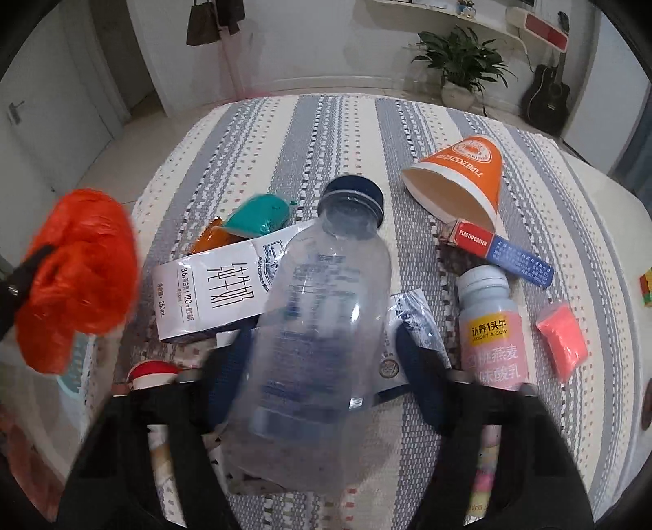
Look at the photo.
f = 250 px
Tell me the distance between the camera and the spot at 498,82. Somewhere near 39.8 inches.
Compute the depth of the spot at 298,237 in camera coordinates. Maybe 5.0 inches.
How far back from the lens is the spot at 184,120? Estimated at 48.4 inches.
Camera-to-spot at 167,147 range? 42.3 inches or so.
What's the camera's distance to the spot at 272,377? Maybe 3.5 inches.
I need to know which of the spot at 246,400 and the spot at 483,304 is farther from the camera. The spot at 483,304 is farther.
